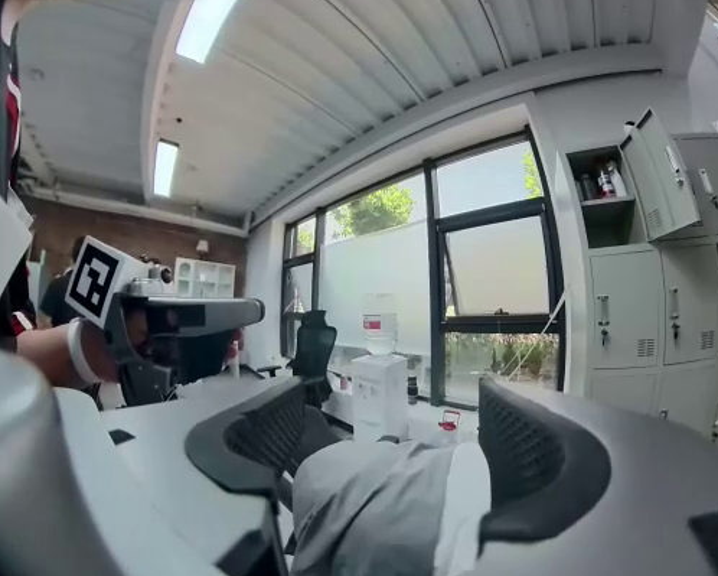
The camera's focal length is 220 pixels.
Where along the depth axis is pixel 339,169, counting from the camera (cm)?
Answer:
239.9 cm.
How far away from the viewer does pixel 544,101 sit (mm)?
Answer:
974 mm.
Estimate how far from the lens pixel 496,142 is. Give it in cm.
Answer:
152.2 cm.
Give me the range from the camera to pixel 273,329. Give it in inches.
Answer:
142.7 in.
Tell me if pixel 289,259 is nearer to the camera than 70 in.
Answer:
No.
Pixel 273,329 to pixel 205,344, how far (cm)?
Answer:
373.2 cm.
